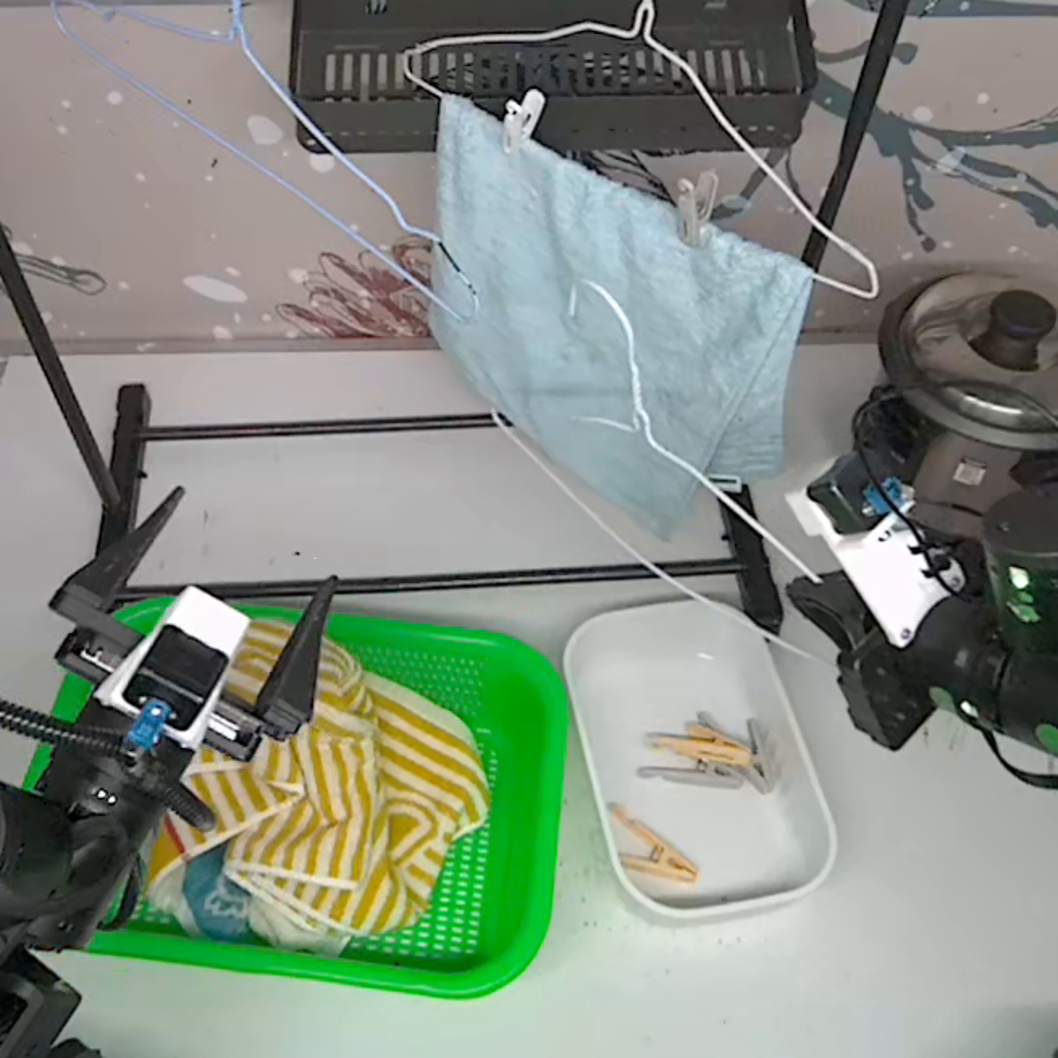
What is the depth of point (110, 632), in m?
0.54
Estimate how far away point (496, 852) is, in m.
0.90
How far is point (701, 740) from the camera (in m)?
0.94
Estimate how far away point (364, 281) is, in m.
1.23
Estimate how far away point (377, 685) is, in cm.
92.9
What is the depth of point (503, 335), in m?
0.98
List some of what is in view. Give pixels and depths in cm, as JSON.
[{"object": "white hanger with blue towel", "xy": [869, 286], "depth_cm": 73.2}, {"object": "beige clothespin lower yellow towel", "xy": [658, 856], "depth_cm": 87.7}, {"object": "teal patterned towel", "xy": [205, 874], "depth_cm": 86.0}, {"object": "white clothespin right blue towel", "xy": [695, 205], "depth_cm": 76.3}]
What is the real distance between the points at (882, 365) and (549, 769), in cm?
44.7
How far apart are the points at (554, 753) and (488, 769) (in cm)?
10.3
